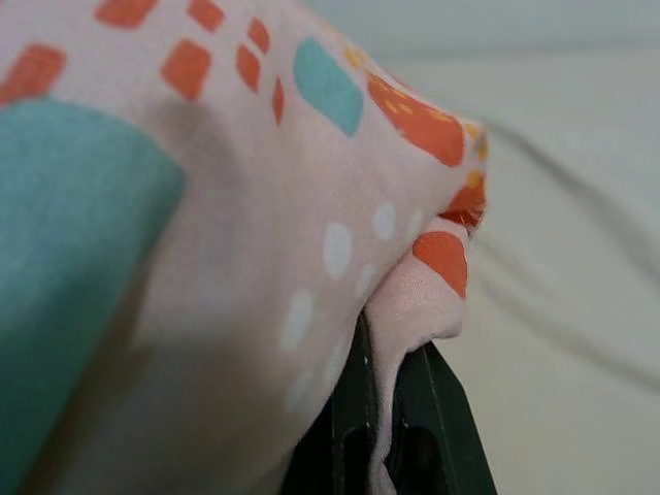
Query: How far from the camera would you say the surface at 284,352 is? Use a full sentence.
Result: Along the camera's viewing axis, the surface at 284,352 is 2.3 in out.
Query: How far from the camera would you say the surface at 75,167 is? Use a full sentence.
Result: Along the camera's viewing axis, the surface at 75,167 is 2.2 in out.
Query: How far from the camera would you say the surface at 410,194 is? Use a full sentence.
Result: Along the camera's viewing axis, the surface at 410,194 is 3.3 in out.
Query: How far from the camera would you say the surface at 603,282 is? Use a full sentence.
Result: Along the camera's viewing axis, the surface at 603,282 is 13.0 in out.
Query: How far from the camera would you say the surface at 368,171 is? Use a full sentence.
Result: Along the camera's viewing axis, the surface at 368,171 is 2.9 in out.
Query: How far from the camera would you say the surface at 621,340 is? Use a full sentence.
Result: Along the camera's viewing axis, the surface at 621,340 is 11.4 in out.
